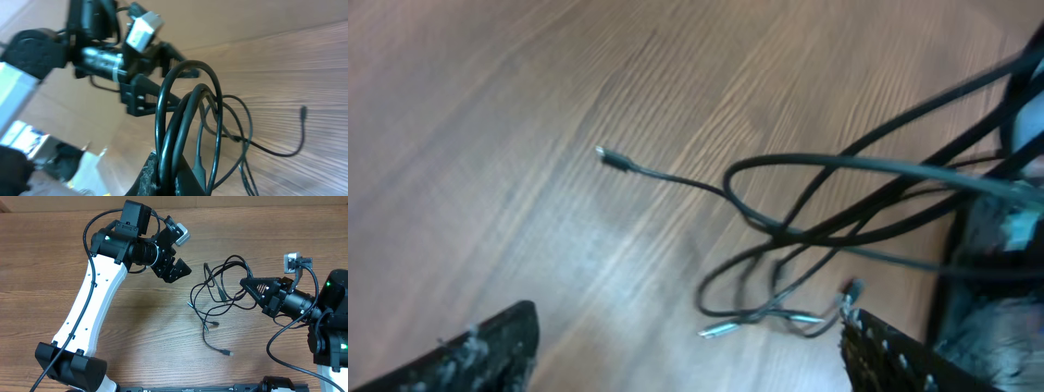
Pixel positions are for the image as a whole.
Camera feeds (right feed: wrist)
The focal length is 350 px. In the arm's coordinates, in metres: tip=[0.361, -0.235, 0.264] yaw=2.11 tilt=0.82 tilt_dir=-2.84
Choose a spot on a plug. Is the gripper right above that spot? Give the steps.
Plug: at (606, 156)
Spot straight below the gripper: (627, 318)
Offset right in the picture: about -0.035 m
Offset up in the picture: about 0.165 m
Picture right, in the arm's axes = (cos(yaw), sin(yaw)) = (cos(2.11), sin(2.11)) = (-0.513, 0.858)
Picture up, in the arm's axes = (-sin(yaw), cos(yaw)) = (-0.858, -0.513)
Move = offset right * picture right + offset up * picture up = -0.035 * (-0.513, 0.858) + 0.165 * (-0.858, -0.513) = (-0.124, -0.115) m
Goal = tip + move = (0.361, -0.235) + (-0.124, -0.115) = (0.237, -0.350) m
Distance to move = sqrt((-0.124)^2 + (-0.115)^2) = 0.169 m
Lined up (within 0.02 m)? 0.169 >= 0.02, so no
